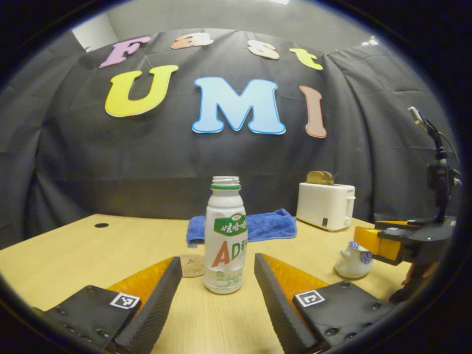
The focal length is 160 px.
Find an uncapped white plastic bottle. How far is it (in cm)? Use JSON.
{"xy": [225, 236], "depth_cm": 18.7}
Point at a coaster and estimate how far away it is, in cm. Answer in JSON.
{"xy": [192, 265], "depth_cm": 28.9}
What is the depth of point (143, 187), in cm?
57.9
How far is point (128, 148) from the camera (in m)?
0.559
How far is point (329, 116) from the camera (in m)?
0.613
